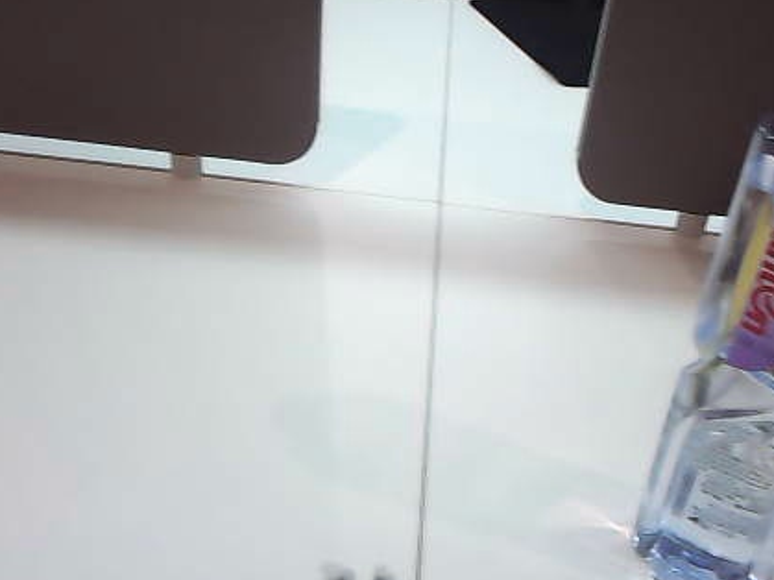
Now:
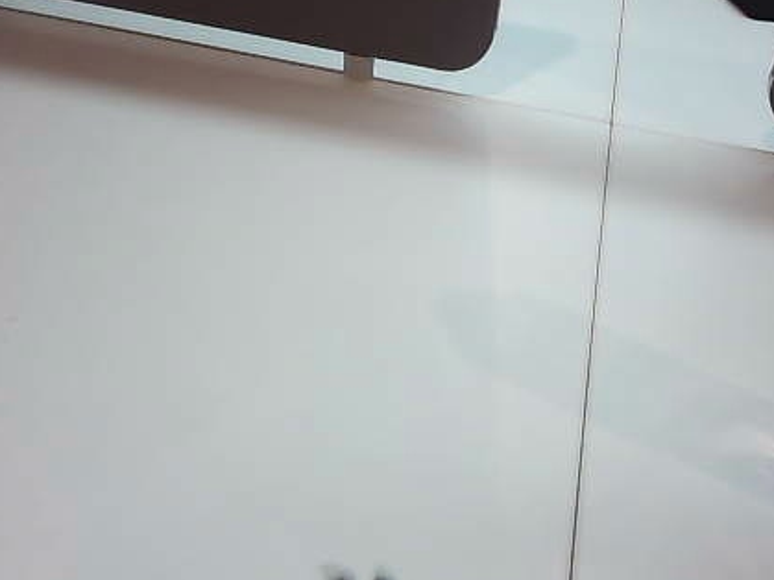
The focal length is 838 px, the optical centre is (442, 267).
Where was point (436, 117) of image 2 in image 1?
[269, 210]
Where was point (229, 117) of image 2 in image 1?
[52, 230]
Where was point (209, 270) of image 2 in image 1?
[34, 403]
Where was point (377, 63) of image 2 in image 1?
[205, 161]
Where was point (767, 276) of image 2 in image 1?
[587, 344]
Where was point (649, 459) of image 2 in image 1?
[484, 545]
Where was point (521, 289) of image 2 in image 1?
[358, 384]
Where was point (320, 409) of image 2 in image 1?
[157, 541]
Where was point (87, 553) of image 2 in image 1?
out of view
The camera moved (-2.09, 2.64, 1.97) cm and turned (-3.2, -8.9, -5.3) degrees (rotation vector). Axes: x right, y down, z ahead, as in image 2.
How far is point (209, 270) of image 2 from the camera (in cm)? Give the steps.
In image 1: (34, 403)
Lens distortion: small
With the camera's turn undone = (34, 403) rotated by (3.2, 8.9, 5.3) degrees = (179, 319)
Shift in y = 319 - 270 = 49 px
Pixels from centre = 319 - 267 = 52 px
Depth = (focal length * move down - pixels from centre * move ahead) / shift = (838 * 2.64 - 52 * 1.97) / 49 = (2212.32 - 102.44) / 49 = 2109.88 / 49 = 43.1 cm
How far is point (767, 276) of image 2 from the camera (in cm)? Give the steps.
In image 1: (587, 344)
Lens distortion: small
With the camera's turn undone = (587, 344) rotated by (3.2, 8.9, 5.3) degrees = (719, 319)
Shift in x = 719 - 767 = -48 px
Pixels from centre = 719 - 442 = 277 px
Depth = (focal length * move right - pixels from centre * move ahead) / shift = (838 * (-2.09) - 277 * 1.97) / (-48) = (-1751.42 - 545.69) / (-48) = -2297.11 / (-48) = 47.9 cm
